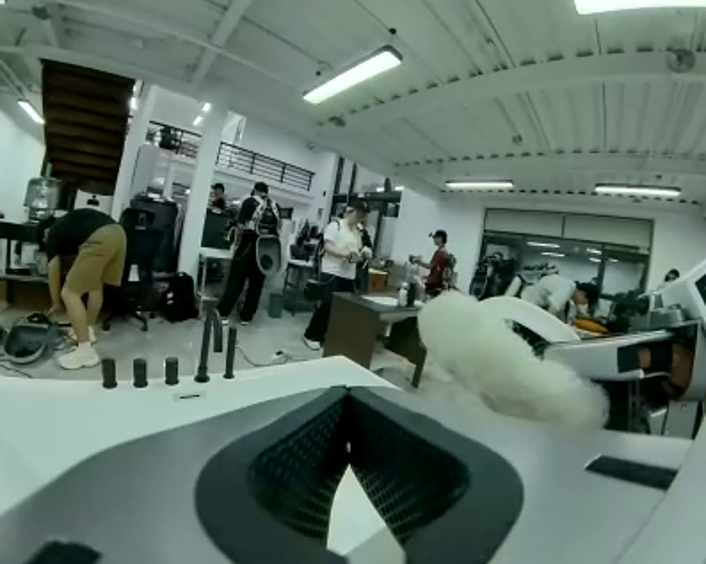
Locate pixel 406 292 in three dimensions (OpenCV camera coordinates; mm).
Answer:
(372, 77, 1860)

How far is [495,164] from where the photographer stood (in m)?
3.75

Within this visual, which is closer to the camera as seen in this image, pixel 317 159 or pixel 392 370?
pixel 392 370

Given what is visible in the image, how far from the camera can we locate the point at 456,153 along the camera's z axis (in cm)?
384.0

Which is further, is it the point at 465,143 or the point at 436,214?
the point at 436,214

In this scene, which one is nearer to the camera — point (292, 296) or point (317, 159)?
point (292, 296)

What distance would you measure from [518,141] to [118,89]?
518.5cm

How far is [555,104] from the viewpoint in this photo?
199.8cm

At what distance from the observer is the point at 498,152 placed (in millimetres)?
3451

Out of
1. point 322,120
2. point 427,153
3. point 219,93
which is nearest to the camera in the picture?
point 219,93

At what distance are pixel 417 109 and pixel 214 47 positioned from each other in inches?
81.12

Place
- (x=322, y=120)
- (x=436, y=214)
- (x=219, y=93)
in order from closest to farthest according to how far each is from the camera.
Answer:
(x=219, y=93), (x=322, y=120), (x=436, y=214)

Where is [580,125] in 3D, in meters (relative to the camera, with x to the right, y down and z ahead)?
(2.567, -1.688, 2.191)

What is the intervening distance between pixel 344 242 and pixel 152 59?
2.89 m

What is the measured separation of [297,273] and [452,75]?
3113 mm

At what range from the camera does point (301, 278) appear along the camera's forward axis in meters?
3.90

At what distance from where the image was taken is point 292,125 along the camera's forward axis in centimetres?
329.2

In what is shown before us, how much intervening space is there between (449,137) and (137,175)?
4644 millimetres

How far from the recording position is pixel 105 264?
1426mm

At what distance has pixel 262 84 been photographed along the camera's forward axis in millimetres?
2561

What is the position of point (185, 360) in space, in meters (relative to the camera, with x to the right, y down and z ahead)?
(-1.311, 0.639, 1.888)

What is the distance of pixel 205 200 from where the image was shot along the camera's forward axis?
2760mm

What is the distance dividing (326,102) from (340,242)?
187.4cm
